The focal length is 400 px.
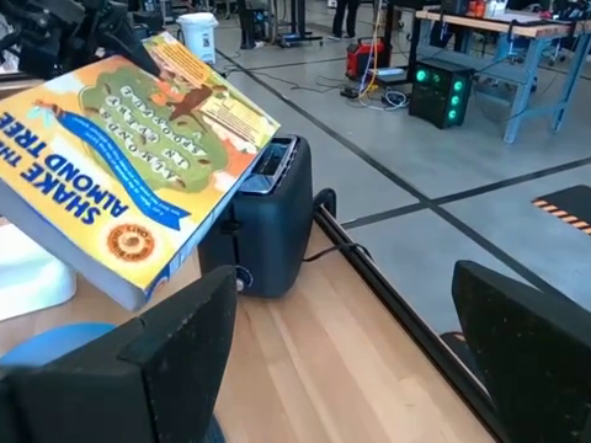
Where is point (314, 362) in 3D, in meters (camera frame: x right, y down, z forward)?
(0.025, 0.181, 0.515)

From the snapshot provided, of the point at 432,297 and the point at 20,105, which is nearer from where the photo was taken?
the point at 20,105

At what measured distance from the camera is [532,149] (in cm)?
312.9

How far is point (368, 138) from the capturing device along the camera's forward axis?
338.7 cm

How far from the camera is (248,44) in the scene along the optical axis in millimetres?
6381

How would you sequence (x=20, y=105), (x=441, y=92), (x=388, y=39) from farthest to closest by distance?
1. (x=388, y=39)
2. (x=441, y=92)
3. (x=20, y=105)

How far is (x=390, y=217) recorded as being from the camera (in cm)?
237.3

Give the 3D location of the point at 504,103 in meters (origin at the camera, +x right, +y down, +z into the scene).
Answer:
(1.756, -0.989, 3.342)

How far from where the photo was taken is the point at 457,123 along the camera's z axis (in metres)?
3.550

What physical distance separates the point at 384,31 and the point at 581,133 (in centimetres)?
228.7

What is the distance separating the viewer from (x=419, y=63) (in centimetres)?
359.2

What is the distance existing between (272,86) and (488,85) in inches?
94.83

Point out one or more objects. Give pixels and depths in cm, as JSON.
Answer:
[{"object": "dark toaster", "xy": [270, 211], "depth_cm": 52.1}]

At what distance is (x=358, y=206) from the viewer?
2.487 meters

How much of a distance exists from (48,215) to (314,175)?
2556 millimetres

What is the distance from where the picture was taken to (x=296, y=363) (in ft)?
1.693

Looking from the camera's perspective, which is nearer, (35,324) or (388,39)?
(35,324)

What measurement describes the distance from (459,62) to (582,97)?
68.53 inches
